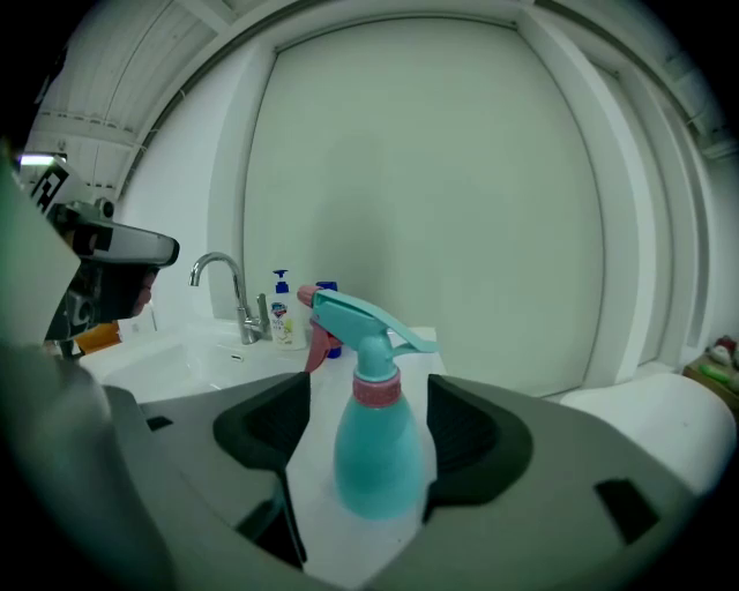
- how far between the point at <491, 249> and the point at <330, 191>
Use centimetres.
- ~56.0cm
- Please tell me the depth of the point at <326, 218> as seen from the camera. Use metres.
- ~0.560m
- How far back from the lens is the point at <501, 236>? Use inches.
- ~18.0in
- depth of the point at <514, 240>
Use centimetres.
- ~44.9cm
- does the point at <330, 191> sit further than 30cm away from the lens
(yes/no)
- yes
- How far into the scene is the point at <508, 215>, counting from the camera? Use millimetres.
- ~441mm
